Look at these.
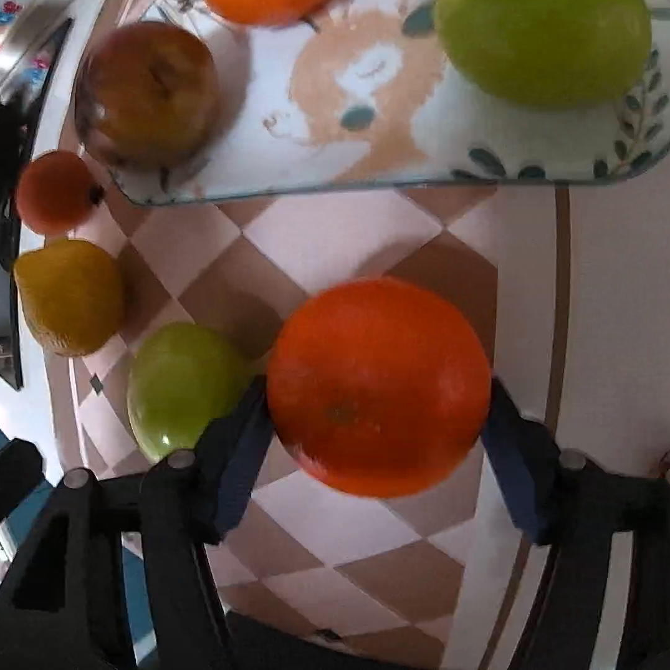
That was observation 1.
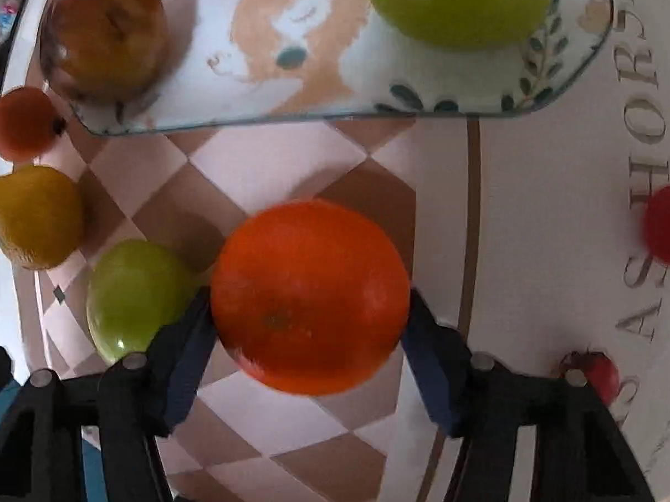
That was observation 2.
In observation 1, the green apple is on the left.
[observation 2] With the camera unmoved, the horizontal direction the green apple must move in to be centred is right.
